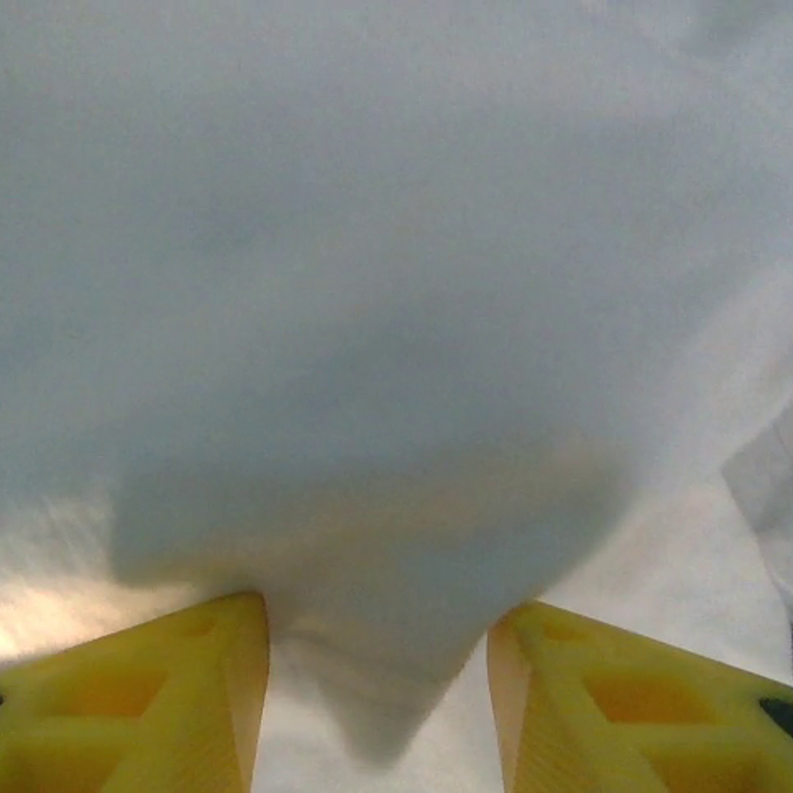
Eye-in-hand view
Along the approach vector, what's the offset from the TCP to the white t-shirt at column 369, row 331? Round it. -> Close to 3 centimeters.
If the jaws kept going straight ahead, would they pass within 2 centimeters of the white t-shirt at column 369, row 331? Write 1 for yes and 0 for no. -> 0
